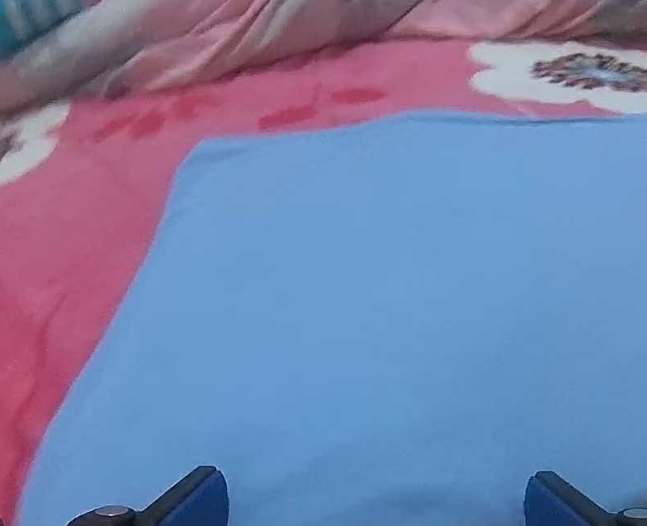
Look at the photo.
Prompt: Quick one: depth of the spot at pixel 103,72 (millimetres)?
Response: 574 mm

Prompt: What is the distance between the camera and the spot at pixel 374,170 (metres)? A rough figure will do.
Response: 0.32 m

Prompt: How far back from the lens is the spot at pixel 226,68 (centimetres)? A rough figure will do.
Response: 56 cm

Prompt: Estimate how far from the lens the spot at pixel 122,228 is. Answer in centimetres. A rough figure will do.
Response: 31 cm

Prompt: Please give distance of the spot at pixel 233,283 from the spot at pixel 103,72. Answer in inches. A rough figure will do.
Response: 17 in

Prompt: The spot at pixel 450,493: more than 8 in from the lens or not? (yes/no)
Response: no

